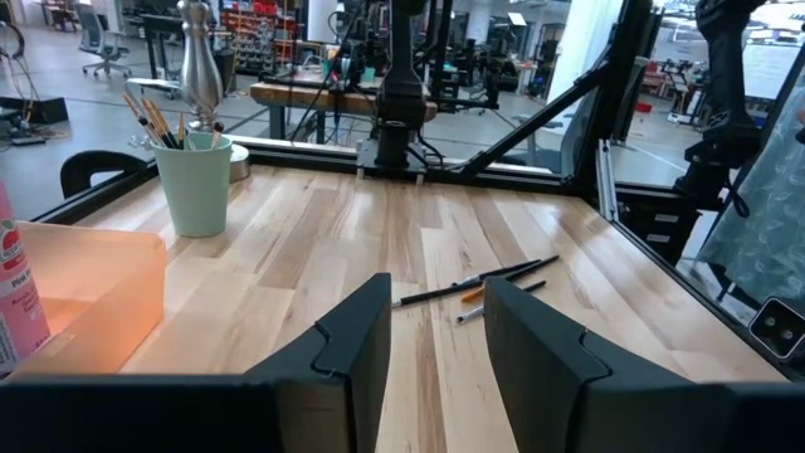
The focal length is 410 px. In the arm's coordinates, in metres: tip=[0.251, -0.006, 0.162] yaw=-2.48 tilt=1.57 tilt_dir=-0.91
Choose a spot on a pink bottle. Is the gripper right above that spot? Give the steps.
Pink bottle: pixel (23, 322)
Where the gripper would land: below the picture
Gap right in the picture ≈ -0.244 m
Gap up in the picture ≈ 0.126 m
Picture right, in the arm's axes = (cos(yaw), sin(yaw)) = (cos(-2.48), sin(-2.48)) = (-0.789, -0.614)
Picture up, in the arm's axes = (-sin(yaw), cos(yaw)) = (0.614, -0.789)
Move = gap right × picture right + gap up × picture up = -0.244 × (-0.789, -0.614) + 0.126 × (0.614, -0.789) = (0.270, 0.050) m
Target = tip + move = (0.251, -0.006) + (0.270, 0.050) = (0.521, 0.044) m
Length of the move = √(0.270² + 0.050²) = 0.275 m
Lined up (within 0.02 m)? 0.275 ≥ 0.02, so no
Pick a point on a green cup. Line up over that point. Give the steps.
Green cup: pixel (194, 170)
Where the gripper would land: below the picture
Gap right in the picture ≈ -0.233 m
Gap up in the picture ≈ 0.334 m
Picture right, in the arm's axes = (cos(yaw), sin(yaw)) = (cos(-2.48), sin(-2.48)) = (-0.789, -0.614)
Picture up, in the arm's axes = (-sin(yaw), cos(yaw)) = (0.614, -0.789)
Move = gap right × picture right + gap up × picture up = -0.233 × (-0.789, -0.614) + 0.334 × (0.614, -0.789) = (0.389, -0.120) m
Target = tip + move = (0.251, -0.006) + (0.389, -0.120) = (0.640, -0.126) m
Length of the move = √(0.389² + (-0.120)²) = 0.407 m
Lined up before moving (within 0.02 m)? 0.407 ≥ 0.02, so no
